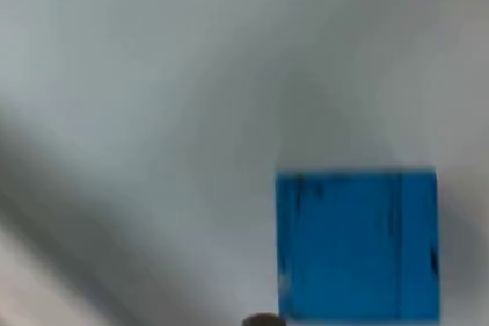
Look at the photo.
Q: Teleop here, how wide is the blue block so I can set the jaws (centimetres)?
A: roughly 4.8 cm
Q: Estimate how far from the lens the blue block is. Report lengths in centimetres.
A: Estimated at 21.5 cm.
